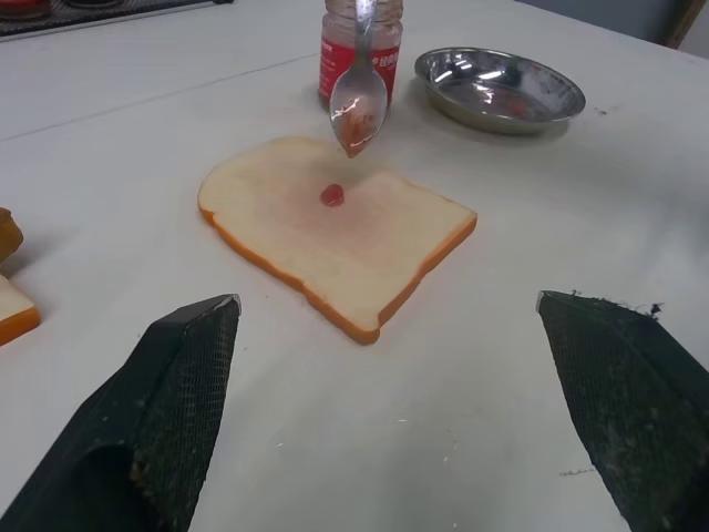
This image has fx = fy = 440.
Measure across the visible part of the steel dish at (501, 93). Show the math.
True span ~ 13.1 cm
Endpoints: (418, 77), (583, 109)
Apparent span = sqrt((583 - 418)**2 + (109 - 77)**2) = 168 px
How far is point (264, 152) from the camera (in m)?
0.269
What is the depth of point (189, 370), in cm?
7.2
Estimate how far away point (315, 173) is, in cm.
25.8
